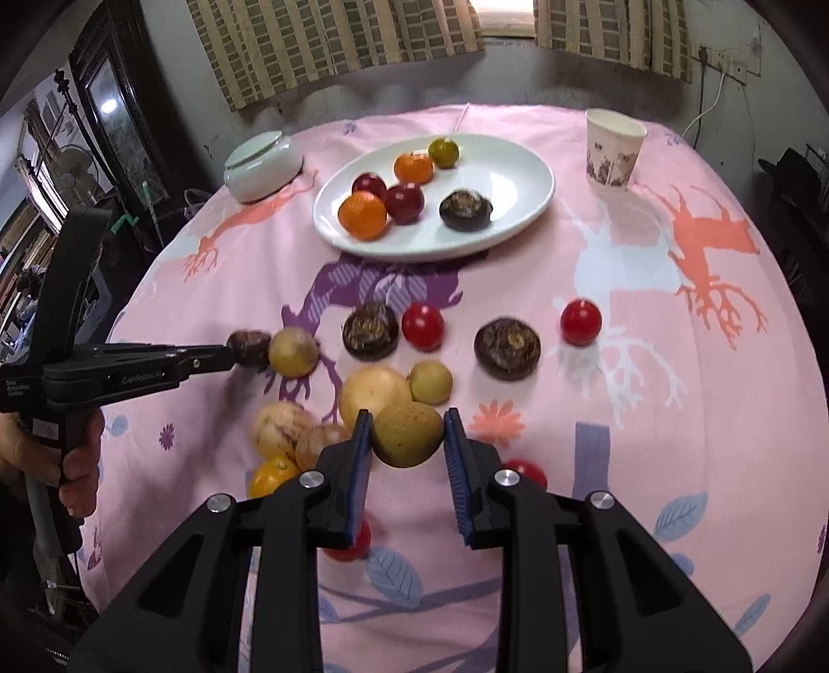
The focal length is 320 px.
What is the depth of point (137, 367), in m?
0.111
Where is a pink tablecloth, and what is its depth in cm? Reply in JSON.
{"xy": [648, 394], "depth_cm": 16.6}
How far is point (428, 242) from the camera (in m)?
0.281
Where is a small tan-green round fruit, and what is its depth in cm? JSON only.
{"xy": [407, 434], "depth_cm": 10.7}
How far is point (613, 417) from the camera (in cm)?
16.8
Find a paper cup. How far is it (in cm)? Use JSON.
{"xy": [614, 148], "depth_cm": 23.2}
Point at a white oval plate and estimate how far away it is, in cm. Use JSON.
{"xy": [511, 176], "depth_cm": 31.6}
